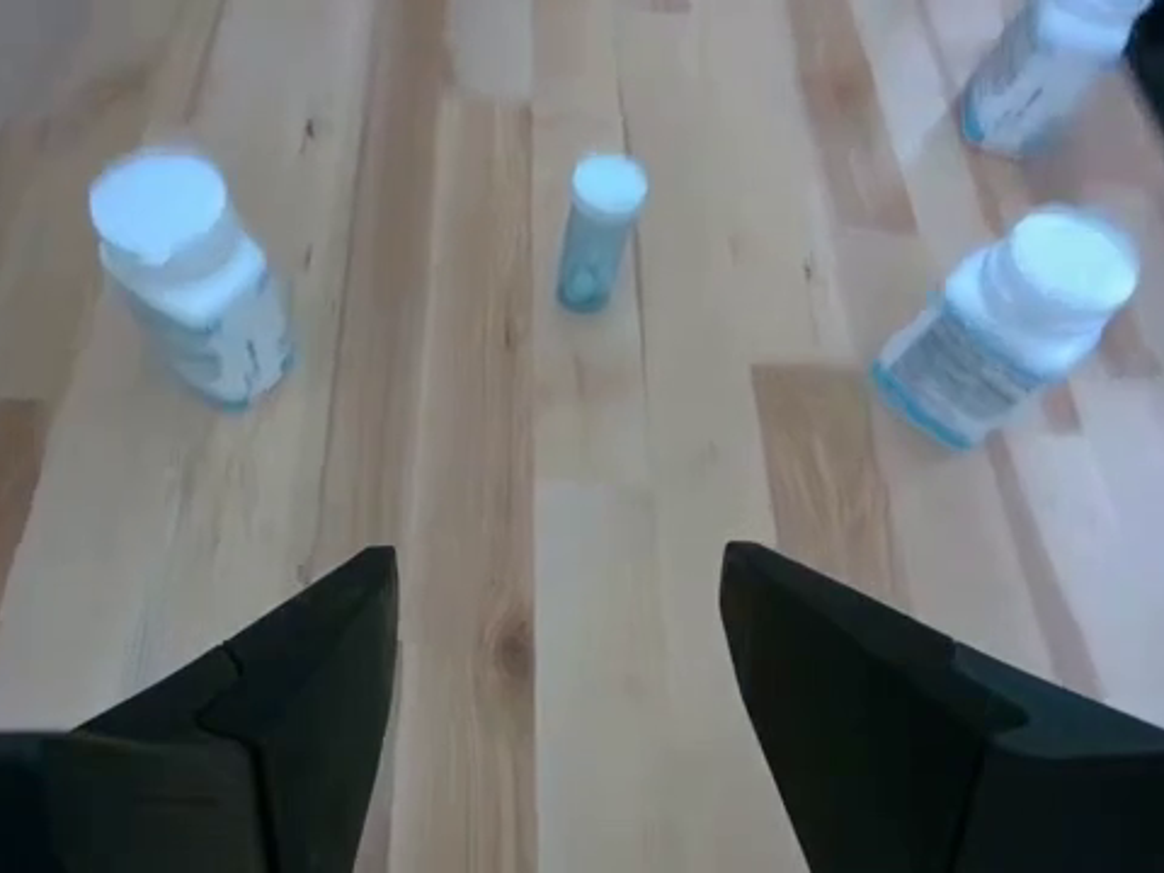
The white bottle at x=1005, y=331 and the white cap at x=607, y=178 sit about 14 cm from each other.
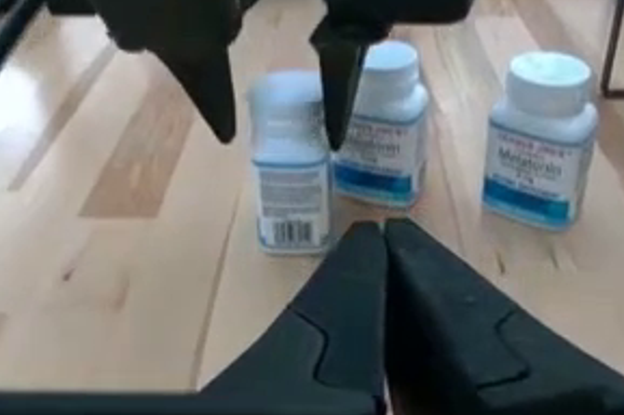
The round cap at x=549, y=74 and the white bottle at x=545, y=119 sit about 2 cm from each other.
